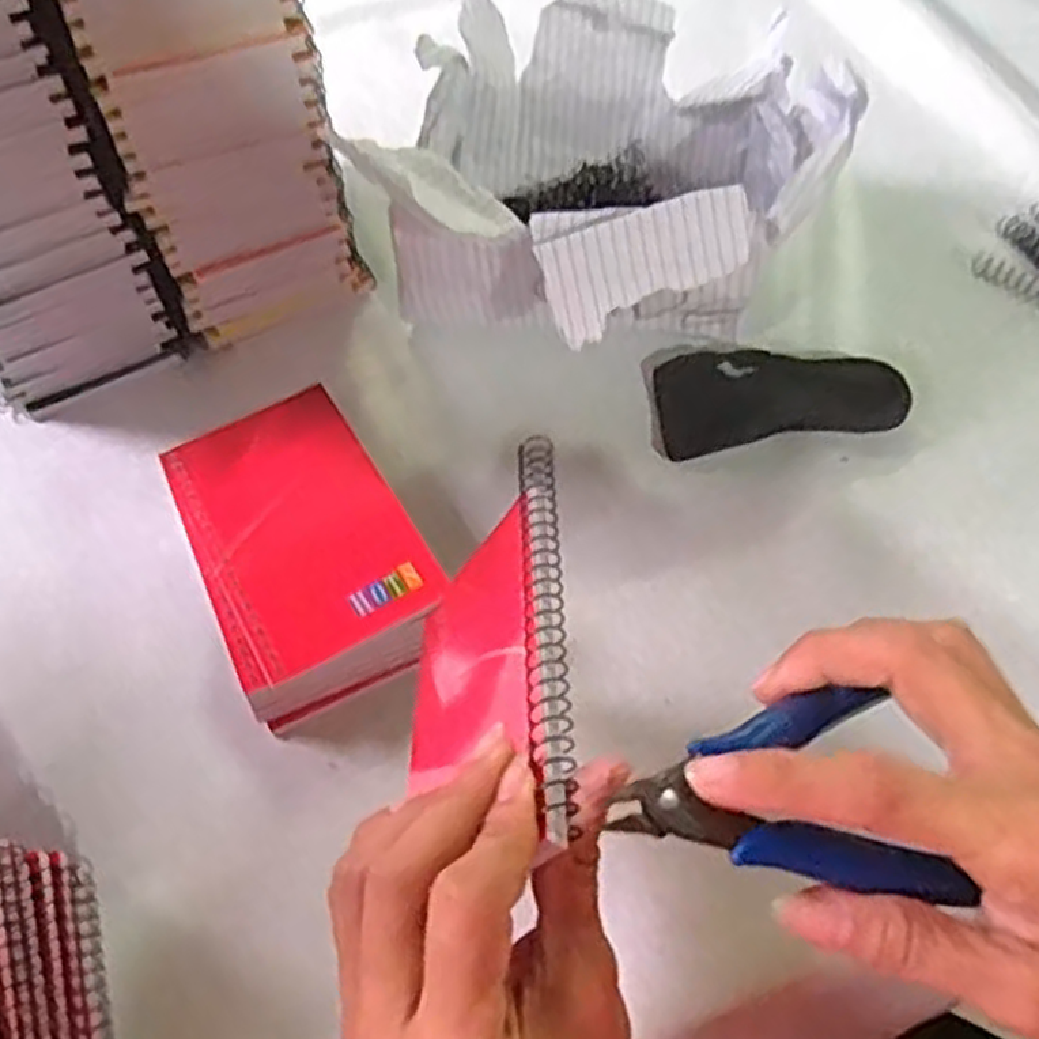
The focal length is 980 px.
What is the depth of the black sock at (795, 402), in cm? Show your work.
Endpoints: (653, 415), (904, 377)
Actual size ≈ 12.7 cm
Size in pixels = √((904 − 653)² + (415 − 377)²) = 254 px
Distance from the camera = focal length × actual size ÷ size in pixels = 980 × 12.7 ÷ 254 = 49.0 cm
